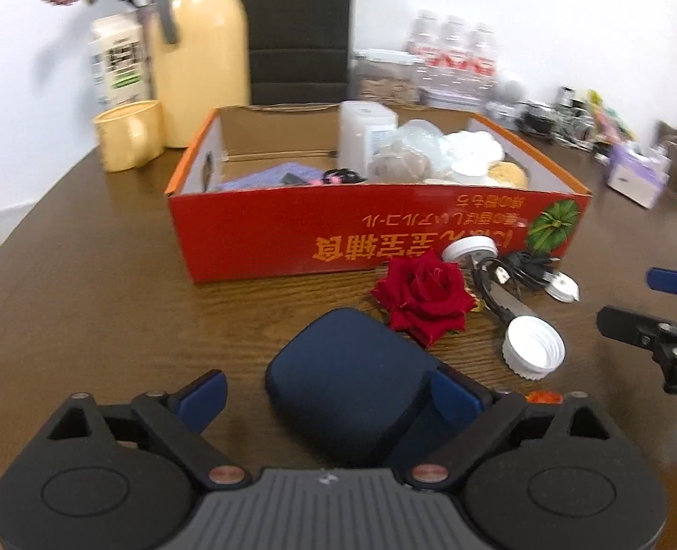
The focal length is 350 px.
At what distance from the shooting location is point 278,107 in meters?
0.369

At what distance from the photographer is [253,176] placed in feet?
1.127

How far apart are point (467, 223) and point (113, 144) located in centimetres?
43.1

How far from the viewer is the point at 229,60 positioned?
400 millimetres

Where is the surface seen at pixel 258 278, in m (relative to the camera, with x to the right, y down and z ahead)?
(-0.056, 0.002, 0.241)

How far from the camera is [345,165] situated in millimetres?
341

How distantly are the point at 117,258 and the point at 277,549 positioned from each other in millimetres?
285

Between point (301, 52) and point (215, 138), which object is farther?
point (301, 52)

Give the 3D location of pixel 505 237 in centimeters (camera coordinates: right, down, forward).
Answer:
(13.3, -3.1, 25.3)

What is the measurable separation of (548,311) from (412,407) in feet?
0.557

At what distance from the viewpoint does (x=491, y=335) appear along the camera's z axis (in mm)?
212

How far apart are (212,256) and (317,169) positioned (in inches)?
7.09

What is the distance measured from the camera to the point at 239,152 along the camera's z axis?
39.4 centimetres

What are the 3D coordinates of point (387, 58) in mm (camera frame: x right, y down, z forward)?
(83, -364, 499)

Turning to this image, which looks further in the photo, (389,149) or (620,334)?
(389,149)

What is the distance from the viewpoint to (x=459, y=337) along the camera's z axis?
0.211m

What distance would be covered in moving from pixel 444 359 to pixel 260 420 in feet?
0.364

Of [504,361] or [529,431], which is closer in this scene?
[529,431]

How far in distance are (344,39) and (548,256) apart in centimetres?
47.8

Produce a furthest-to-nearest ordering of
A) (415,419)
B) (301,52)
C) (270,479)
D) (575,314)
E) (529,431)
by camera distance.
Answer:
(301,52) → (575,314) → (415,419) → (529,431) → (270,479)

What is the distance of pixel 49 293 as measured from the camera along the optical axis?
218 millimetres

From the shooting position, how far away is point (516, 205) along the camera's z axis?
232mm

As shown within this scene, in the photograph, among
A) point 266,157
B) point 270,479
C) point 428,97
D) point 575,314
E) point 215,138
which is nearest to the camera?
point 270,479
